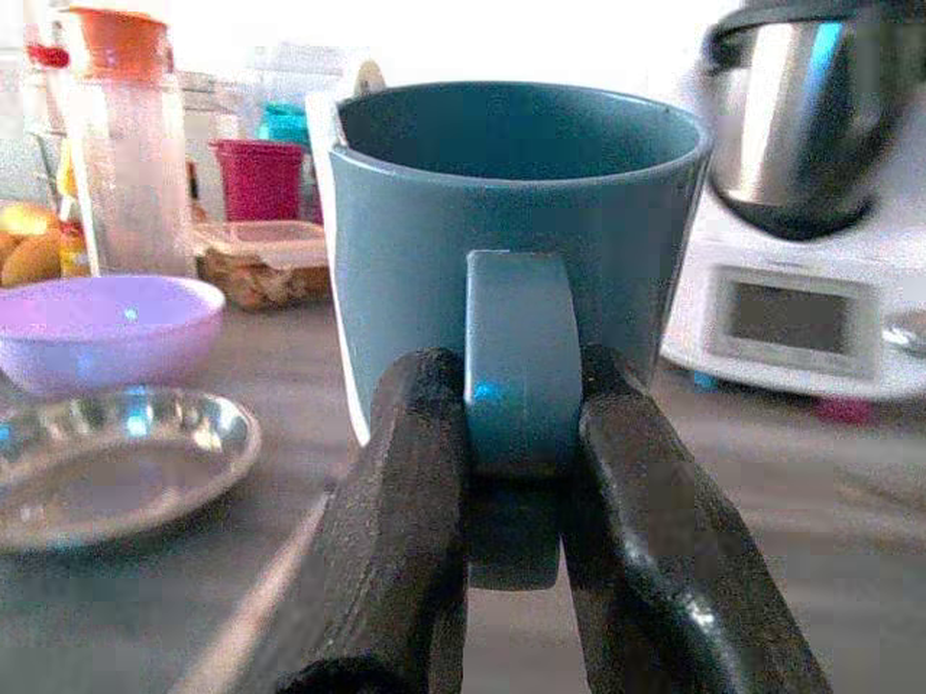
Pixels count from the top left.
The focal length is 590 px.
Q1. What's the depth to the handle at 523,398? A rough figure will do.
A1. about 3 inches

